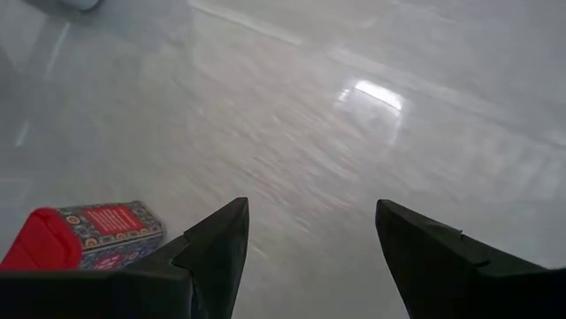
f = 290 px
In the wrist view, how should the gripper be shifted to sit in line with the tin at (80, 235)? (in inches) Just the number. Count right and up as positive.
[-6, -2]
how far away is the tin at (80, 235) from the camera in this shot
(in inches) Just the number.
7
